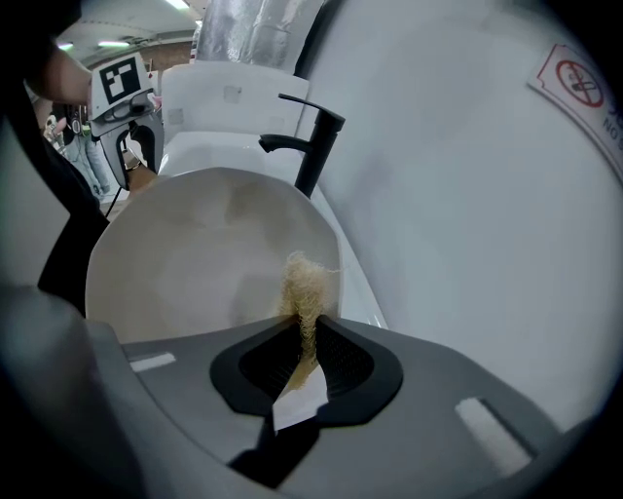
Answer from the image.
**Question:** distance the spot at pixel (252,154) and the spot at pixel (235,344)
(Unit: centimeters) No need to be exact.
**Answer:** 48

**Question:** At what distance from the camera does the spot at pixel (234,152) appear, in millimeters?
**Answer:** 373

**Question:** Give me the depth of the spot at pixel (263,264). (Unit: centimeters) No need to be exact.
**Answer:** 22

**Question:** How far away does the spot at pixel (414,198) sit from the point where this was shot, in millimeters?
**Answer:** 182

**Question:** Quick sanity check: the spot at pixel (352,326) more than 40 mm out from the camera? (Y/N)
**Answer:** Y

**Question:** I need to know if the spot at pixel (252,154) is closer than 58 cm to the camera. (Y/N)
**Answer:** Y

